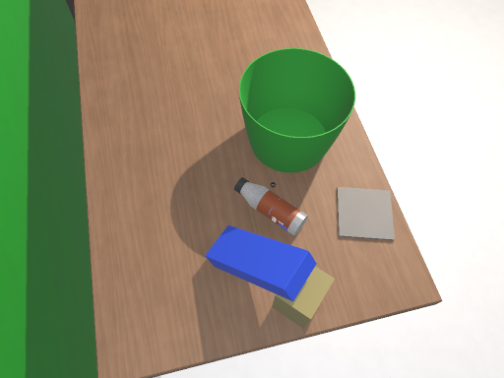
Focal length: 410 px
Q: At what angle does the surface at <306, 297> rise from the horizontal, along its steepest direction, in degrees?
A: Around 0 deg
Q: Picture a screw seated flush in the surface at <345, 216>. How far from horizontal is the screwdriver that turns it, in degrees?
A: Around 90 deg
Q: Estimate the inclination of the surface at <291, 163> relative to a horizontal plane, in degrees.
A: Around 80 deg
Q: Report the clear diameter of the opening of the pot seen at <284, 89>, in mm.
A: Around 203 mm
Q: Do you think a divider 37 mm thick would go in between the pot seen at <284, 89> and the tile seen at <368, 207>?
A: Yep
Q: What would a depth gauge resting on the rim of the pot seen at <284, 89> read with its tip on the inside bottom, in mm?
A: Around 147 mm
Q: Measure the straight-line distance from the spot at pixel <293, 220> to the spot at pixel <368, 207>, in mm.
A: Around 162 mm
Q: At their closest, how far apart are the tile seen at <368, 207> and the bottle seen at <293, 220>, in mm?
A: Around 62 mm
